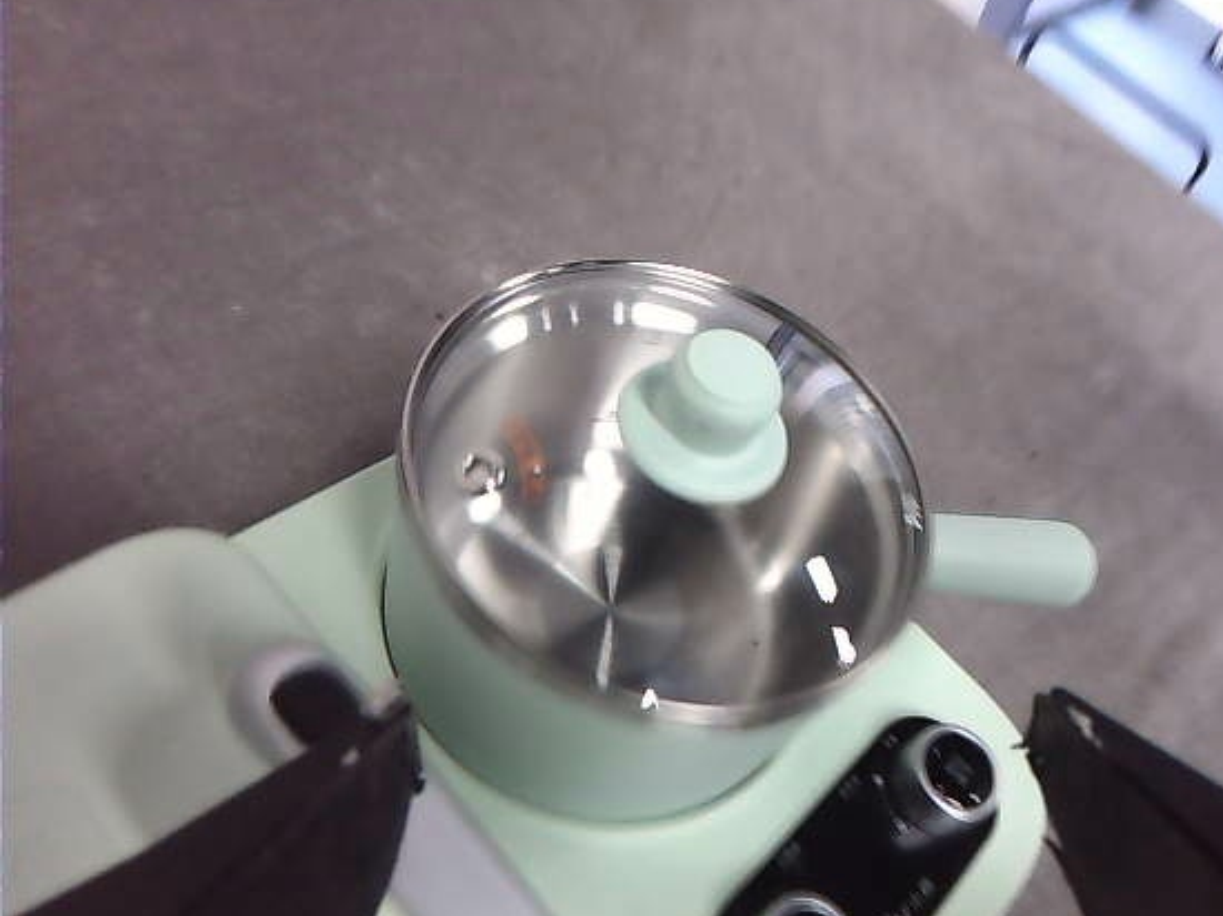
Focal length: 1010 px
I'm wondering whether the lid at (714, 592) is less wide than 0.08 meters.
Nope.
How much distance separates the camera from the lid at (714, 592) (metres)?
Approx. 0.28 meters.
